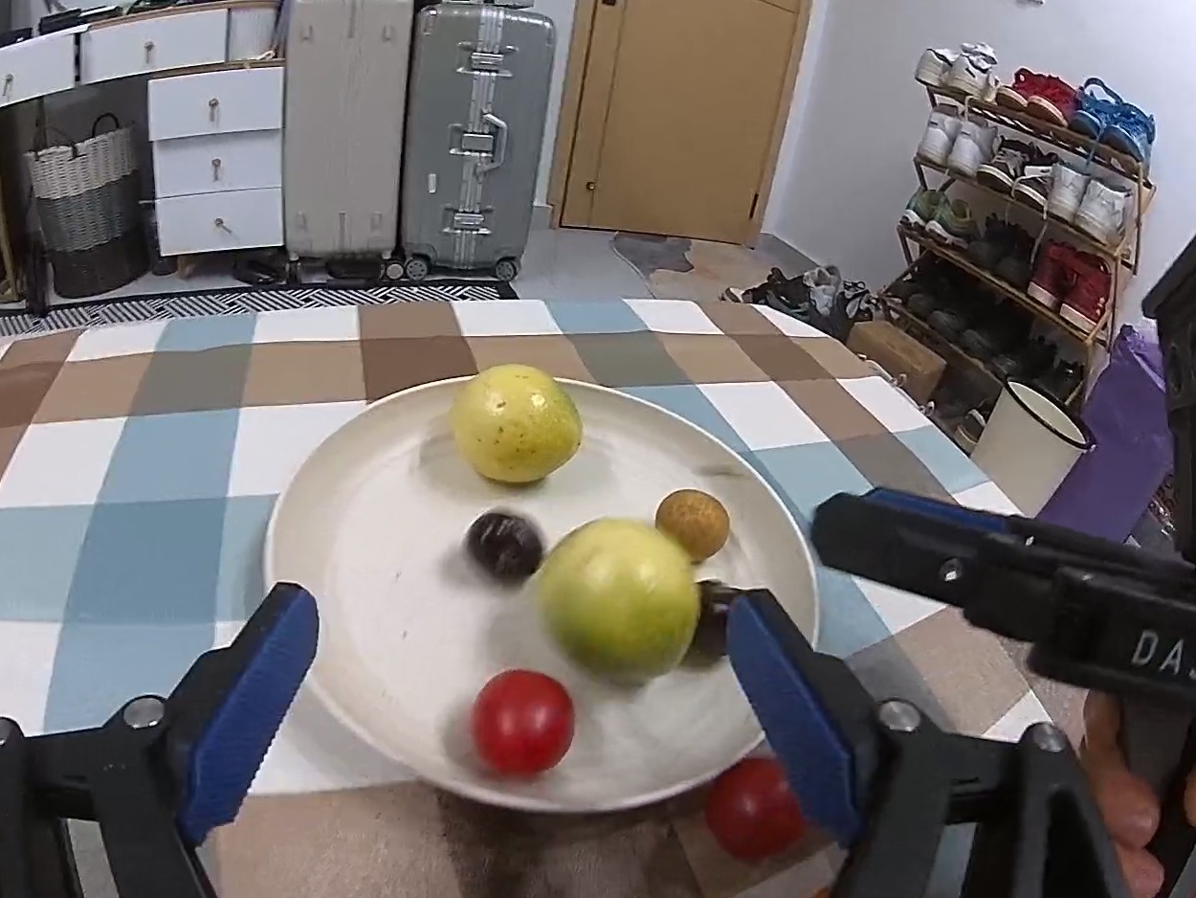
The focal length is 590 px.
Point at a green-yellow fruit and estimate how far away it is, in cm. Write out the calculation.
Position in the image: (514, 420)
Opposite edges: (479, 374), (549, 474)
Apparent size = sqrt((549 - 479)^2 + (474 - 374)^2) = 122 px
True size ≈ 4.8 cm
Depth = focal length * true size / apparent size = 590 * 4.8 / 122 = 23.2 cm
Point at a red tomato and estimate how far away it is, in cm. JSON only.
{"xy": [524, 714], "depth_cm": 14.0}
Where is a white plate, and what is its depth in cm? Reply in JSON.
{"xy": [375, 515], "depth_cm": 22.4}
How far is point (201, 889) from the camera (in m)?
0.04
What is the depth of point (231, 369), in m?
0.30
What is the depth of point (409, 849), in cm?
13.0
